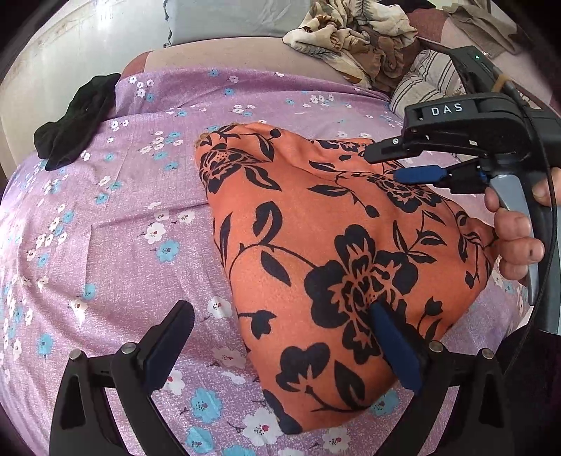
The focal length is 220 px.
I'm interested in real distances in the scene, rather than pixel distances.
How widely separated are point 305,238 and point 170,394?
0.126 meters

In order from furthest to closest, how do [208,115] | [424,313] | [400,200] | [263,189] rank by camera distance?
[208,115], [400,200], [263,189], [424,313]

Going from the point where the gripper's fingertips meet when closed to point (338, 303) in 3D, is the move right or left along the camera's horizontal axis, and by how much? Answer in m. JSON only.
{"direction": "right", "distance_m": 0.026}

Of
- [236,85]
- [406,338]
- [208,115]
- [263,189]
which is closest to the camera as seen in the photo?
[406,338]

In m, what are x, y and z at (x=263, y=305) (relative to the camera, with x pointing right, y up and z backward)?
(-0.007, -0.029, -0.094)

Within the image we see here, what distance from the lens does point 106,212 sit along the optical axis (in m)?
0.197

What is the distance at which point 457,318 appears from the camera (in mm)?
96

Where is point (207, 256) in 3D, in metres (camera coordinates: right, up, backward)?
(-0.060, -0.013, -0.171)

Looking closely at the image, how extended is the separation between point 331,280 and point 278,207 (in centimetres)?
5.0

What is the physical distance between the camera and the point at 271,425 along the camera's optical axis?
92 millimetres

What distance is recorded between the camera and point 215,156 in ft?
0.579

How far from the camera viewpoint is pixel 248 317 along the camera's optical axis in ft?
0.319

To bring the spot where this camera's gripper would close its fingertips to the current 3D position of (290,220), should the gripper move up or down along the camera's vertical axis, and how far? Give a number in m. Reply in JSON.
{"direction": "up", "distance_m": 0.046}

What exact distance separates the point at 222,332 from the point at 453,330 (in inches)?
7.52

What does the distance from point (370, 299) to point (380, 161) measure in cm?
11.9

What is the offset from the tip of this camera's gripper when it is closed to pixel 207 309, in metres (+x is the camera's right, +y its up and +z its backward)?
(-0.051, -0.013, -0.010)

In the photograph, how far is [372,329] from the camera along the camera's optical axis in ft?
0.304

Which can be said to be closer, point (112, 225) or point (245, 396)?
point (245, 396)

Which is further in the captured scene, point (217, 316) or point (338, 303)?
point (217, 316)

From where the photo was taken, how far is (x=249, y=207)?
120 millimetres

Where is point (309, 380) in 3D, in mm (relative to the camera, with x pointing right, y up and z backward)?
(12, -56, -74)

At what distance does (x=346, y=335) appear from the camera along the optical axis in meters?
0.082

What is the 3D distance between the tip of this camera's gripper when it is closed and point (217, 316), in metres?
0.047

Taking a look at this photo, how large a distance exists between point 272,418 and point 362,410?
0.179ft

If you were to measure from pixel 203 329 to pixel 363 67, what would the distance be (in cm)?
78.7

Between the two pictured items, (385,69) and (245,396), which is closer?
(245,396)

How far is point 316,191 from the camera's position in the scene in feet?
0.428
